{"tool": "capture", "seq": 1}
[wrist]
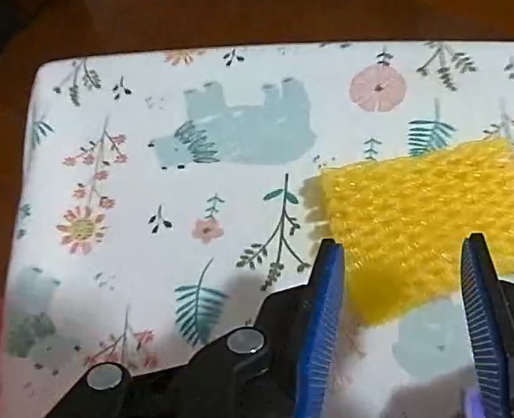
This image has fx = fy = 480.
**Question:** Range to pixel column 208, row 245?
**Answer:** 7.0 in from the camera.

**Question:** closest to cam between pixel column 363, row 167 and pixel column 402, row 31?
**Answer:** Pixel column 363, row 167 is closer to the camera.

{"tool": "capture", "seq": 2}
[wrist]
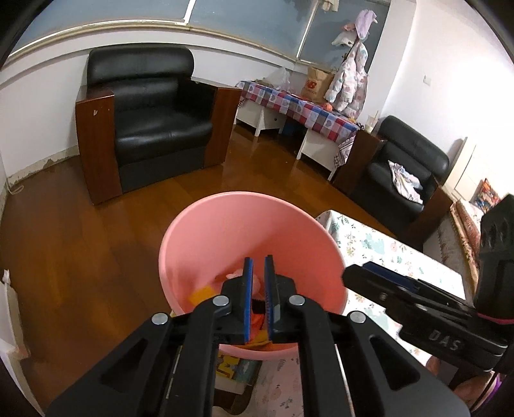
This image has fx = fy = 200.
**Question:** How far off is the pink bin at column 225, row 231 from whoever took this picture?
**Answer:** Its depth is about 12.2 in.

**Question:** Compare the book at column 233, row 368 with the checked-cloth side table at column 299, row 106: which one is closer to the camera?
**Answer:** That's the book.

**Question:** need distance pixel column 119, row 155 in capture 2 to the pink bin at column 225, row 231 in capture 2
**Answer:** It's about 29.5 in.

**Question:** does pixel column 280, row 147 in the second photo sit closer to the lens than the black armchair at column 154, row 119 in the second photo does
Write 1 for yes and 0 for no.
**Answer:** 0

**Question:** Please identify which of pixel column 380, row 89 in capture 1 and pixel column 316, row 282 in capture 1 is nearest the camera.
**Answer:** Pixel column 316, row 282 in capture 1 sits closer.

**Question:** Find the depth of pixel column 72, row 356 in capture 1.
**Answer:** I'd estimate 6.5 in.

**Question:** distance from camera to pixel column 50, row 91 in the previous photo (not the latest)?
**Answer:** It's roughly 8.4 in from the lens.

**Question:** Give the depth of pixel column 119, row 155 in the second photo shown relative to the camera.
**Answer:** Maybe 27.7 in.

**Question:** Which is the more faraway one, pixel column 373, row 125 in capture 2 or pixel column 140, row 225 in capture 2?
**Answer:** Pixel column 373, row 125 in capture 2 is further.

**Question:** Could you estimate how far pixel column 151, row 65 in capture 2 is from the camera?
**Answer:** Roughly 35.3 in.

